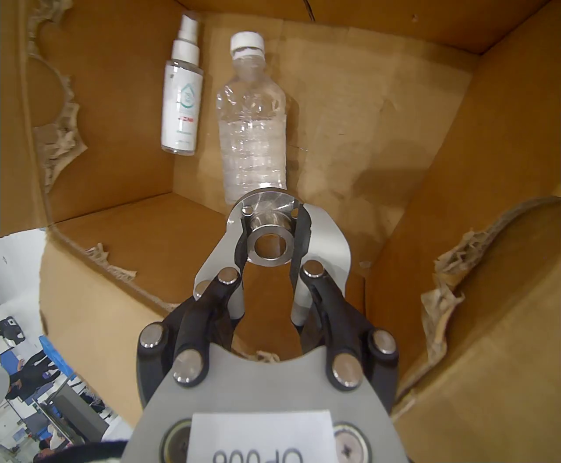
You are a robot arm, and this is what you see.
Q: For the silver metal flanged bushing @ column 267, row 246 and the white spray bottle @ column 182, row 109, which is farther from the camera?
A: The white spray bottle
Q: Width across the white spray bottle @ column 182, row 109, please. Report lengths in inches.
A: 1.6 in
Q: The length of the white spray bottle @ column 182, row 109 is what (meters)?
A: 0.149 m
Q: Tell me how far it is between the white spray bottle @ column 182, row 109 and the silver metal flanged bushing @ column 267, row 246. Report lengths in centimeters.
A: 19.2 cm
